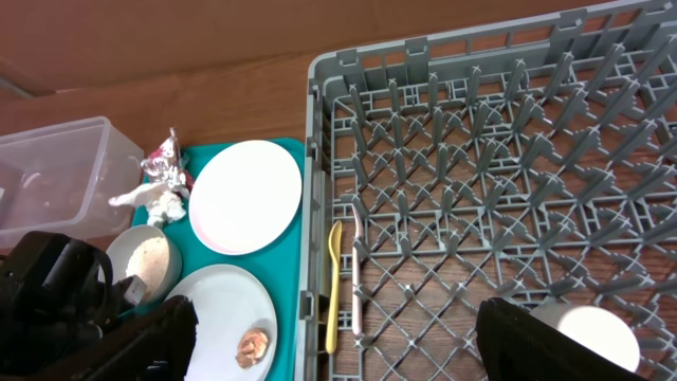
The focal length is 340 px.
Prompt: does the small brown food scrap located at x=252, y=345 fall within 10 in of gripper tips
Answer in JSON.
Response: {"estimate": false}

